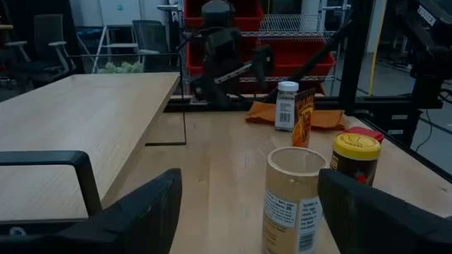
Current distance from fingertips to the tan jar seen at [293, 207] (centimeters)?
About 15.1 centimeters.

